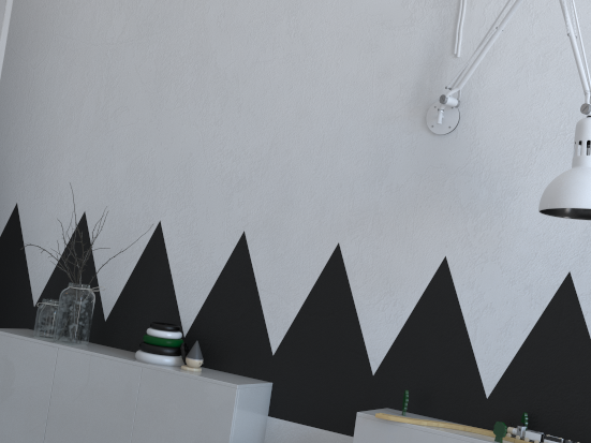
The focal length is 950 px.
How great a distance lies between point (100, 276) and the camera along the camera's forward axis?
9.96ft

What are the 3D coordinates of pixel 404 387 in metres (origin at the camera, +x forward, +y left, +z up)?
(2.47, -0.28, -0.43)

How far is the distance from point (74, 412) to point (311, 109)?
1123 mm

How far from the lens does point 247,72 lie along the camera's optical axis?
284cm

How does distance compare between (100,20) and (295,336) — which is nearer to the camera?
(295,336)

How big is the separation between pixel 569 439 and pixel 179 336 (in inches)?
44.2

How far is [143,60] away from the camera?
305cm

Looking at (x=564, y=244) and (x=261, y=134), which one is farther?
(x=261, y=134)

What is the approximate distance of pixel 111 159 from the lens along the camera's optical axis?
3.07m

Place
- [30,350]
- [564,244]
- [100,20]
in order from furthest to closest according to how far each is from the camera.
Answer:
[100,20], [30,350], [564,244]

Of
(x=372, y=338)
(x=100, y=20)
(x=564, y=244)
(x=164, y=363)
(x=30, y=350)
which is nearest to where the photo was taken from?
(x=564, y=244)

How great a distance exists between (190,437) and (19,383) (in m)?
0.66

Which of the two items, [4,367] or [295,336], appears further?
[4,367]

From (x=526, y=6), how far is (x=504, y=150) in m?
0.37

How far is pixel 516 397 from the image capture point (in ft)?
7.63

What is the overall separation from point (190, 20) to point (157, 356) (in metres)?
1.05

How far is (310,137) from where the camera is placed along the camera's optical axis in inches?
106

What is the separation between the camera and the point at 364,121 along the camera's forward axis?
2620 mm

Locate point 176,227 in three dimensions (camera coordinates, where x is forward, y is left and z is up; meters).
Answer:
(2.91, 0.36, -0.02)

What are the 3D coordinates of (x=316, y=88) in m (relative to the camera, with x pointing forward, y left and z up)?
(2.71, -0.06, 0.38)

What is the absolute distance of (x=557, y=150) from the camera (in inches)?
92.1

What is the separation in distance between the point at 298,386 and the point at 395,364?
0.30 m

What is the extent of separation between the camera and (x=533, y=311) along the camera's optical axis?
2.32 m
